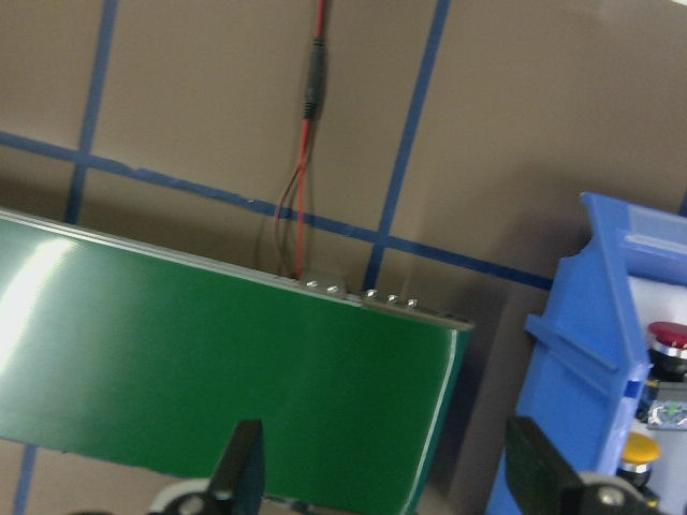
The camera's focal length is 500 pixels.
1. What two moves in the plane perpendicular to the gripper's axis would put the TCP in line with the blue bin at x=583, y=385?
14.2 centimeters to the right; 4.2 centimeters down
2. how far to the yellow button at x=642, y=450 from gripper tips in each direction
21.1 centimeters to the right; 10.9 centimeters down; 20.7 centimeters forward
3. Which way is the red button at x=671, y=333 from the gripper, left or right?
right
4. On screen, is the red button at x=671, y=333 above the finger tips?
yes
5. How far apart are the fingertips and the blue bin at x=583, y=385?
22.0 centimeters
